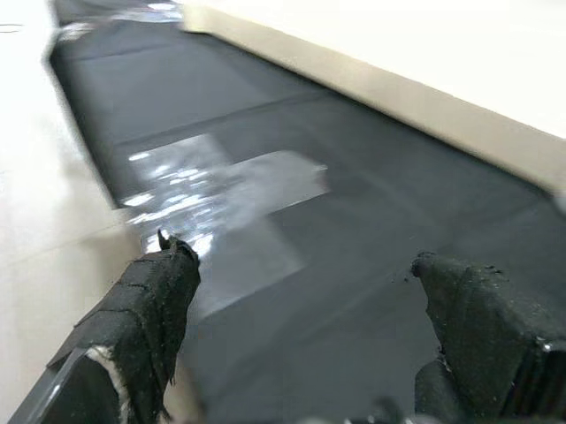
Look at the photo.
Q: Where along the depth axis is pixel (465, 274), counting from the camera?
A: 0.081 m.
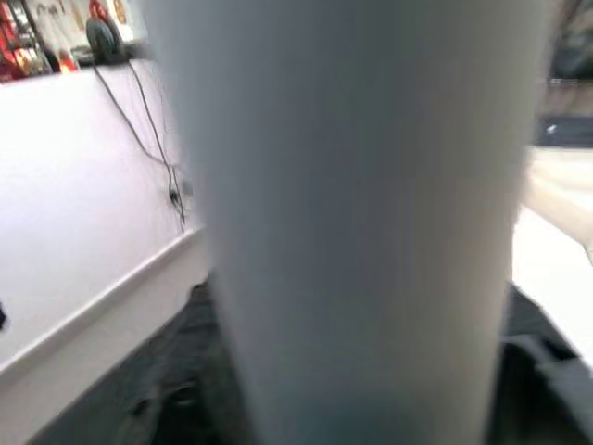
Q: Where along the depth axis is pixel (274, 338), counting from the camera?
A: 0.064 m.
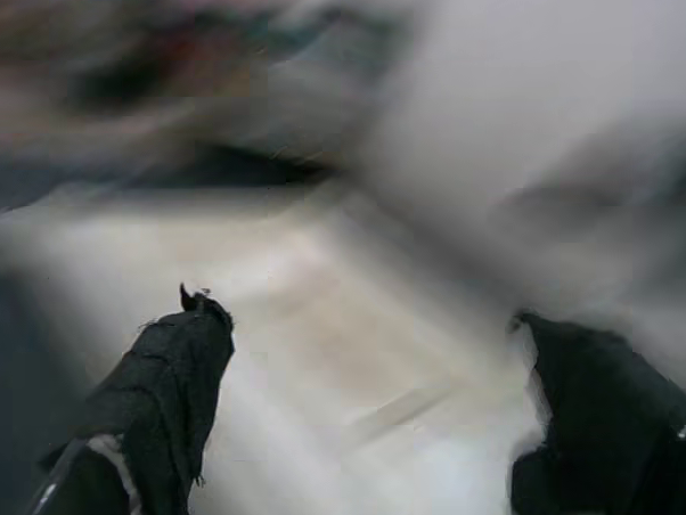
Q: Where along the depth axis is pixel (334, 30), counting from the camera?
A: 0.825 m.
